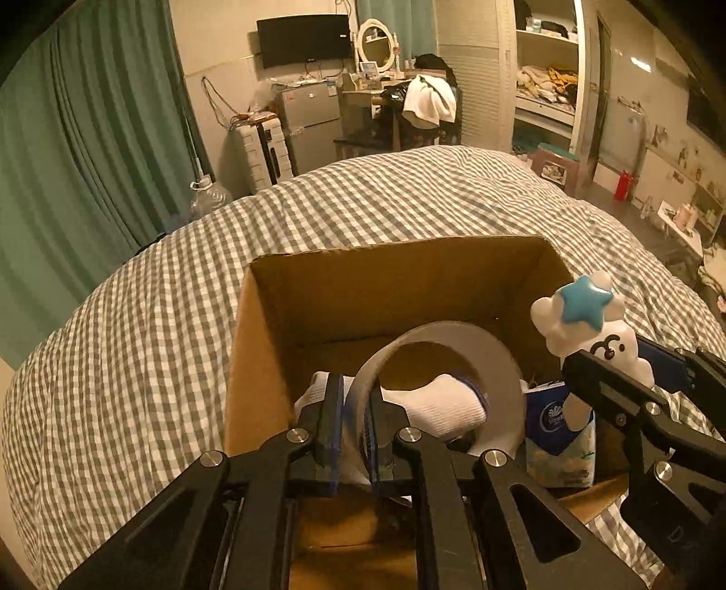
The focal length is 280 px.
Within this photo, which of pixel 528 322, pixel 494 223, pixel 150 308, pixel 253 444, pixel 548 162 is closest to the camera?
pixel 253 444

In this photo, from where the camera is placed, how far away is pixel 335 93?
151.2 centimetres

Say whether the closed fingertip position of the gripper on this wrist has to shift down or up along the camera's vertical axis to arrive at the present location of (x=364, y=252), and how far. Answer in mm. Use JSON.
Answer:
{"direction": "up", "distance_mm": 70}

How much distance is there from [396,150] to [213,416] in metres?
1.482

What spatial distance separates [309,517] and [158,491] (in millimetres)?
161

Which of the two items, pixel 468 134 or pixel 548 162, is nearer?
pixel 548 162

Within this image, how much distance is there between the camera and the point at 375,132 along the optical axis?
1.446 metres

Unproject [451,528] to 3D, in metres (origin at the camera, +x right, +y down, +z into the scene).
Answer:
(0.021, 0.045, 0.042)

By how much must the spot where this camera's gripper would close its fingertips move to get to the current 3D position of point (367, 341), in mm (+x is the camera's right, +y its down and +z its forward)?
(14, -8, 112)

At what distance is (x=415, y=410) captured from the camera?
155 millimetres

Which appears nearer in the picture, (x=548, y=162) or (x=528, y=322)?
(x=528, y=322)

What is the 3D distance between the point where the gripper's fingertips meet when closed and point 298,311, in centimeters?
8.5

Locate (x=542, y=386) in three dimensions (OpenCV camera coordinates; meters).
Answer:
(0.129, 0.051, 0.152)

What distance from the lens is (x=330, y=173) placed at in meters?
0.442

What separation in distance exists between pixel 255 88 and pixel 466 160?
5.956 ft

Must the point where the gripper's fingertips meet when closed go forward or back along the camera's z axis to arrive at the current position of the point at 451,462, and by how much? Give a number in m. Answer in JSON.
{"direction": "back", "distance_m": 0.066}

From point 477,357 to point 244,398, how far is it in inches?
5.69

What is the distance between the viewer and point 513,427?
0.495ft

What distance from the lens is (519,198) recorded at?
17.52 inches

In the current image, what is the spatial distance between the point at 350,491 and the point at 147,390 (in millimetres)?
246

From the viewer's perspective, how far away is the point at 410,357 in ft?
0.767

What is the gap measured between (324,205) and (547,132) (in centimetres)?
248.2

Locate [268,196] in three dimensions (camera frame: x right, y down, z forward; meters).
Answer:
(-0.137, -0.188, 0.418)

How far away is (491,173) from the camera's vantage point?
52.2cm

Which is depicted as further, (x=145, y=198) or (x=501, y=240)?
(x=145, y=198)

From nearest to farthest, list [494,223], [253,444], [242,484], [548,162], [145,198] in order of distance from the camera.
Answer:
[242,484] < [253,444] < [494,223] < [548,162] < [145,198]

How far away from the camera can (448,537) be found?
0.040m
